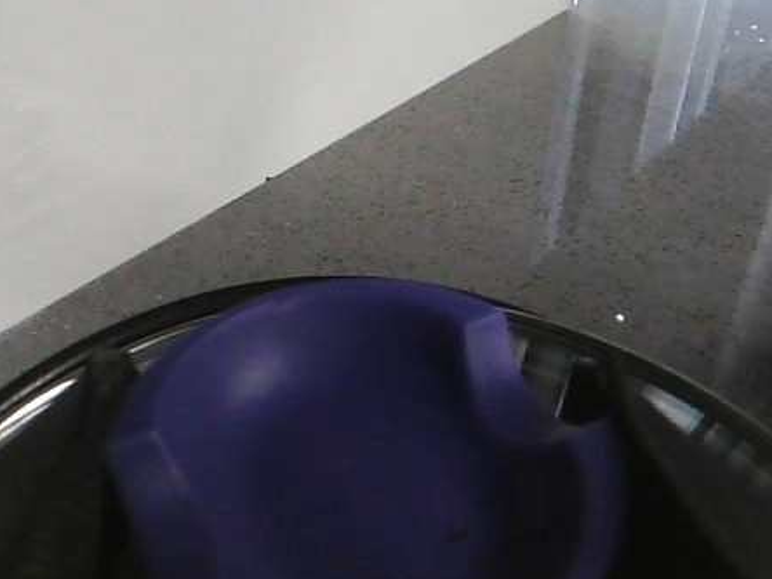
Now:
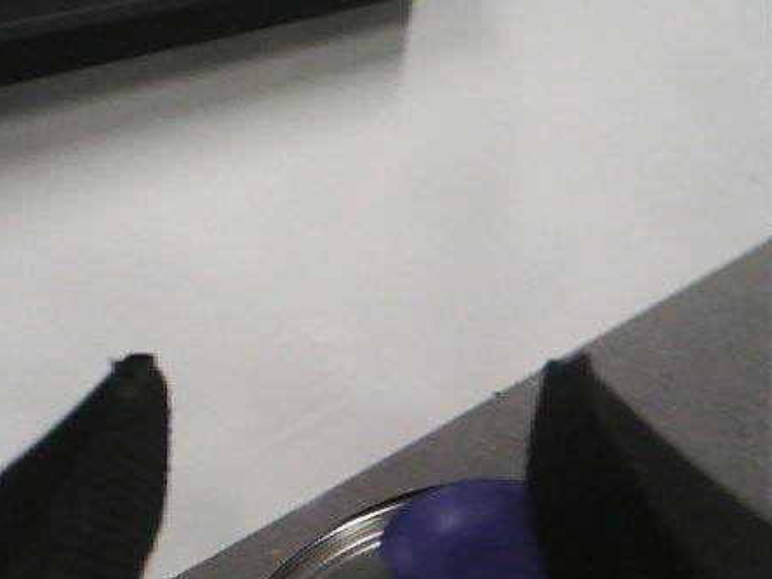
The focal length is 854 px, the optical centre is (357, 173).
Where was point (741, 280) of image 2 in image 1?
[534, 54]
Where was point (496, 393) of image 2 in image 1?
[267, 178]
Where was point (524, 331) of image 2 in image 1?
[302, 105]
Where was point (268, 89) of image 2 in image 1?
out of view
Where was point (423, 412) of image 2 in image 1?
[177, 204]
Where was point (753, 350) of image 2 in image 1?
[550, 124]
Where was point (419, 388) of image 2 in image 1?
[172, 174]
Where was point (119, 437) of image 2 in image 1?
on the gripper
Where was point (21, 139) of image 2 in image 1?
out of view
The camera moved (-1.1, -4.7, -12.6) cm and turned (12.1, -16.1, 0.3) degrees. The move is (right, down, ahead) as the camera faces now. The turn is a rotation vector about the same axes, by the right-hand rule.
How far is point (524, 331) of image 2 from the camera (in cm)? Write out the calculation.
In image 1: (302, 105)
Lens distortion: small
Without the rotation = (302, 105) rotated by (-12.1, 16.1, -0.3) degrees = (546, 288)
Disparity in y = 288 - 331 = -43 px
Pixels from centre = 288 - 173 = 115 px
Depth = (focal length × move down - pixels from centre × move ahead) / disparity = (854 × (-4.7) - 115 × (-12.6)) / (-43) = (-4013.8 - (-1449)) / (-43) = -2564.8 / (-43) = 59.6 cm
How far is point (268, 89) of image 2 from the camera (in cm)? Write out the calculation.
In image 1: out of view, so can't triangulate
Depth ≈ 45.0 cm
